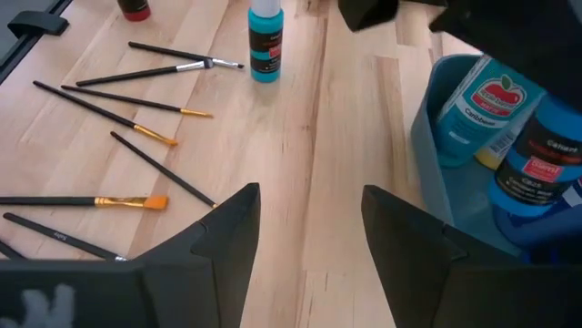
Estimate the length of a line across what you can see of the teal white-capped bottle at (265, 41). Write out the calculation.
Physical size ≈ 3.2 cm
Edge pixels: (249, 41), (281, 41)
Size in pixels = 281 − 249 = 32 px
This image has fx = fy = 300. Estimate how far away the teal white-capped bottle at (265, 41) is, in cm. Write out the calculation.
Distance = focal length × physical size / size in pixels = 300 × 3.2 / 32 = 30.0 cm
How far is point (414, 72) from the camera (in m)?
0.36
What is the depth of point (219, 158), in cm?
28.0
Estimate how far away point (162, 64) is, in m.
0.34
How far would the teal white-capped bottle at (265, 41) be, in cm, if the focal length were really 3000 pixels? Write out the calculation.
Distance = focal length × physical size / size in pixels = 3000 × 3.2 / 32 = 300.0 cm
